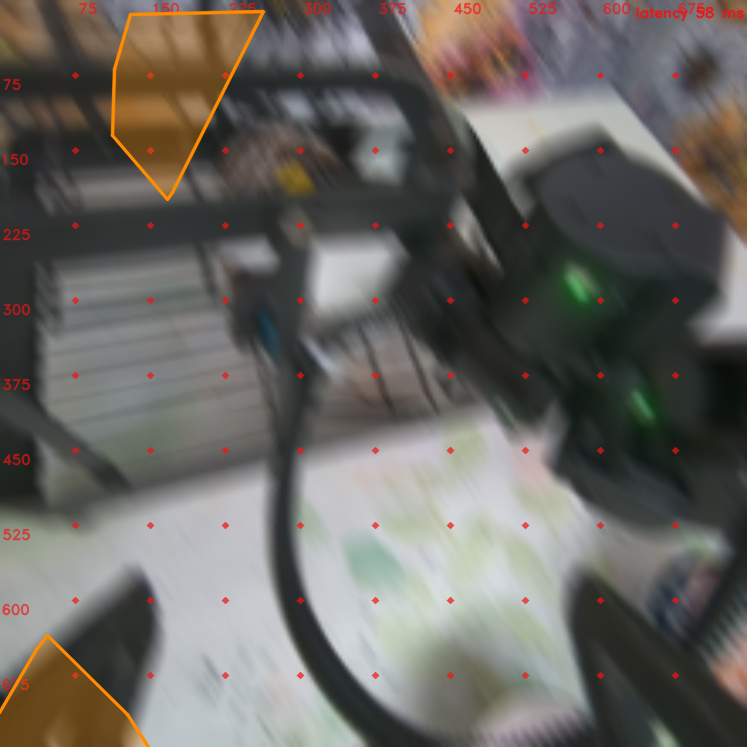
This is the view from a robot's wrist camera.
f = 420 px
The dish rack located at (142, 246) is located 4 in from the end effector's fingertips.
